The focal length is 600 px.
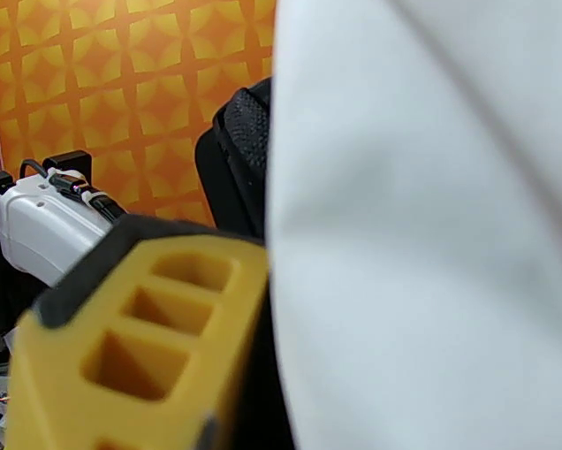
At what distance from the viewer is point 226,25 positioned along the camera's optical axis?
0.651m

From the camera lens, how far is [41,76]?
672 mm

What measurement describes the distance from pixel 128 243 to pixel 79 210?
0.291 metres

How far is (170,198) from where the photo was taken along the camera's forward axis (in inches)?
27.31

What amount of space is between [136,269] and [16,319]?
1.181 feet

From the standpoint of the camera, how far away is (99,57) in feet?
2.181

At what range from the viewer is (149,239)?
0.082 m

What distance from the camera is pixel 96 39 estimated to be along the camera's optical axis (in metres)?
0.661

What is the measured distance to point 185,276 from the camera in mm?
79

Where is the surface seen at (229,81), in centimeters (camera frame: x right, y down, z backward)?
(-6.1, -16.3, -66.4)

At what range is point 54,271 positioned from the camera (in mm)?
329

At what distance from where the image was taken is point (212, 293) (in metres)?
0.072

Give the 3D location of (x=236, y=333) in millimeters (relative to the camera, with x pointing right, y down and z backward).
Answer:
(-5, 12, -64)

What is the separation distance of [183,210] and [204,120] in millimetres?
108

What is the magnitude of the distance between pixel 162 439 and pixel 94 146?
68.2 cm

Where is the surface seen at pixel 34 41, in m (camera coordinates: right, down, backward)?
(-0.313, -0.233, -0.664)
